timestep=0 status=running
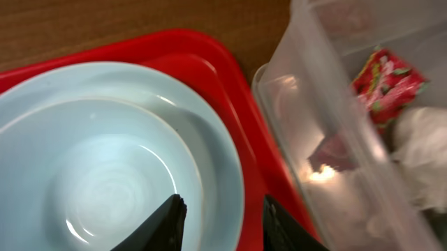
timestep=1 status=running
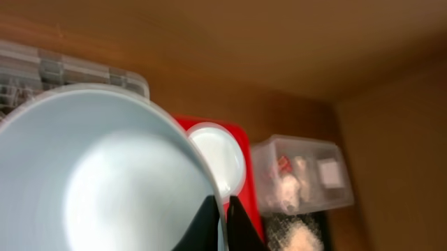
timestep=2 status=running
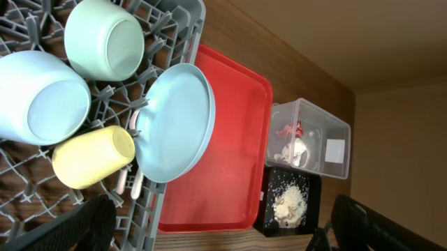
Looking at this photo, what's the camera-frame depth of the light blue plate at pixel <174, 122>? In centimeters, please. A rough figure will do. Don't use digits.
Thirty-seven centimetres.

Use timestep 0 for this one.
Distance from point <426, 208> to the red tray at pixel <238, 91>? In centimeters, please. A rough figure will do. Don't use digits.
Seventeen centimetres.

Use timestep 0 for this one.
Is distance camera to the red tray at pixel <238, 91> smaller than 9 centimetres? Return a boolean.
False

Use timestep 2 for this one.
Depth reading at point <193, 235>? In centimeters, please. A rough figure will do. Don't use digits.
Forty-nine centimetres.

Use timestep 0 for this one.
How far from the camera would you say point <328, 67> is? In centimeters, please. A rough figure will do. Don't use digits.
Ten centimetres.

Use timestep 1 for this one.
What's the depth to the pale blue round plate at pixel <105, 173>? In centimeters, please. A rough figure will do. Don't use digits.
Sixteen centimetres.

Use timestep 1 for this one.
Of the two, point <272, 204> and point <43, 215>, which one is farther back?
Point <272, 204>.

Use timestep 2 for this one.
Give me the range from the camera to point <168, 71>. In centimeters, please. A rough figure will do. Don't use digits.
Thirty-six centimetres.

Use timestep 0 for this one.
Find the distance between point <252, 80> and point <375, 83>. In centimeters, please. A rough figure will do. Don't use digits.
Eleven centimetres.

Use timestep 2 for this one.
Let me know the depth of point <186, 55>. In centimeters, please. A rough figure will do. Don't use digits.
Forty-one centimetres.

